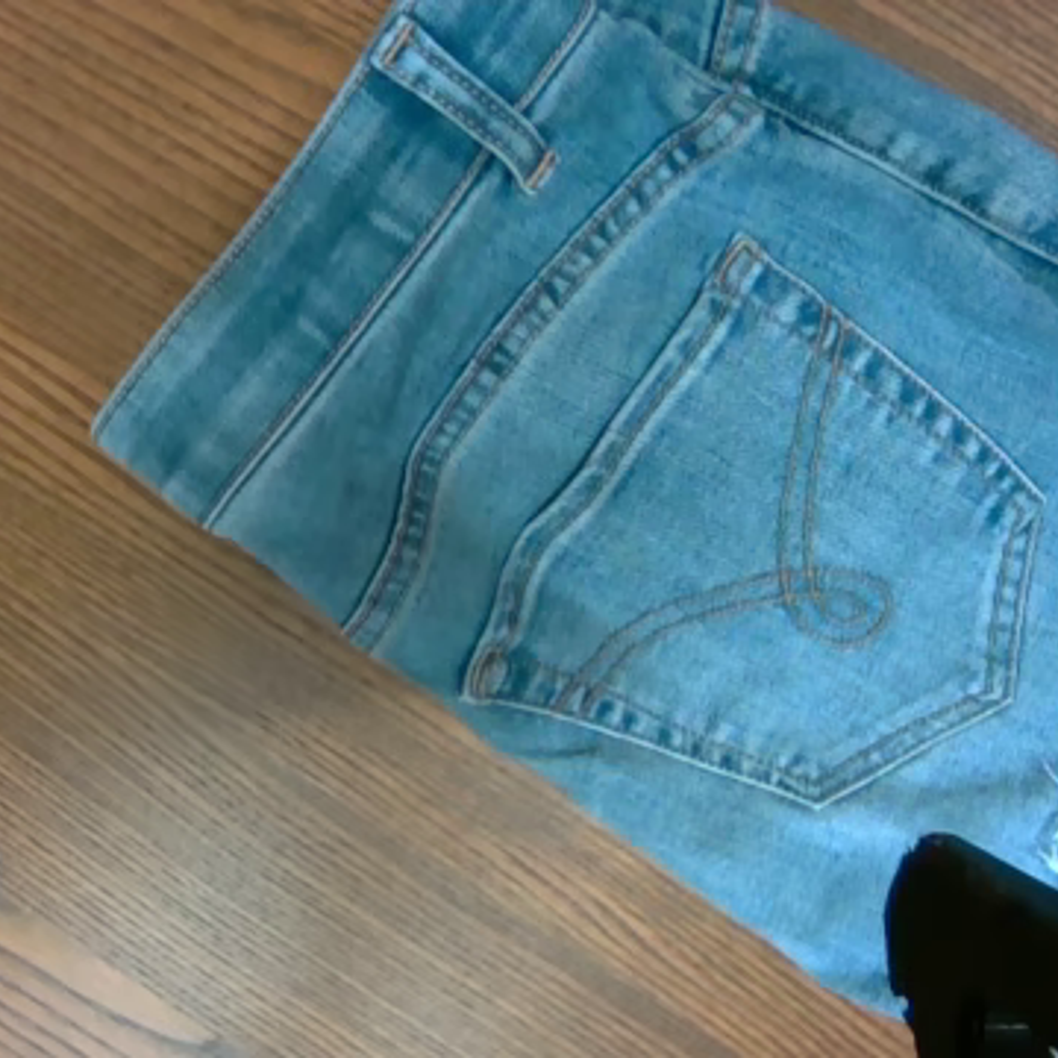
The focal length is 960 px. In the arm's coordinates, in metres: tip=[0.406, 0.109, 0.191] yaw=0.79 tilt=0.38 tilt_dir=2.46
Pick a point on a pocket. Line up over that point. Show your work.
Pocket: pixel (768, 530)
Going straight down, the gripper lands at: (468, 592)
Offset right in the picture ≈ 0.088 m
Offset up in the picture ≈ 0.020 m
Picture right, in the arm's axes = (cos(yaw), sin(yaw)) = (cos(0.79), sin(0.79)) = (0.704, 0.710)
Picture up, in the arm's axes = (-sin(yaw), cos(yaw)) = (-0.710, 0.704)
Move = offset right × picture right + offset up × picture up = 0.088 × (0.704, 0.710) + 0.020 × (-0.710, 0.704) = (0.048, 0.077) m
New position = tip + move = (0.406, 0.109) + (0.048, 0.077) = (0.454, 0.186) m
Distance to move = √(0.048² + 0.077²) = 0.091 m
Already lined up (within 0.02 m)? 0.091 ≥ 0.02, so no
